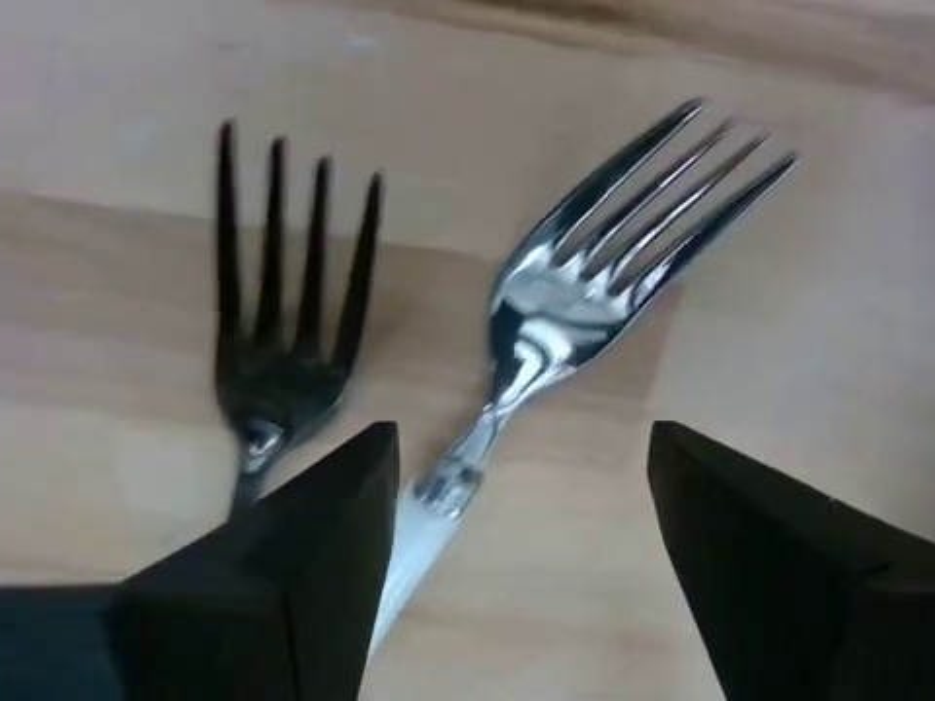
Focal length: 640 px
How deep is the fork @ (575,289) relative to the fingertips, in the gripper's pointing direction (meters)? About 0.006 m along the axis.
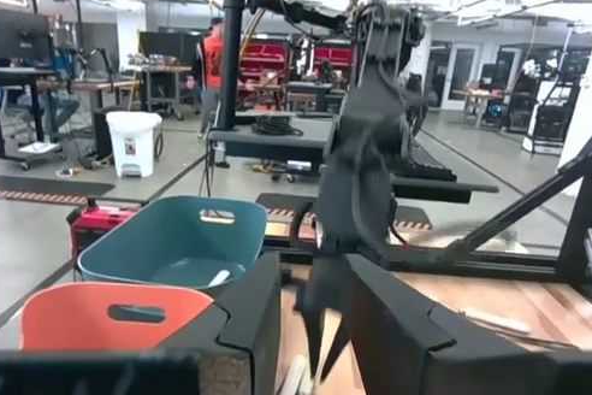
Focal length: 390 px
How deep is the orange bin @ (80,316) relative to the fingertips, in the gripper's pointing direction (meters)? About 0.229 m along the axis.
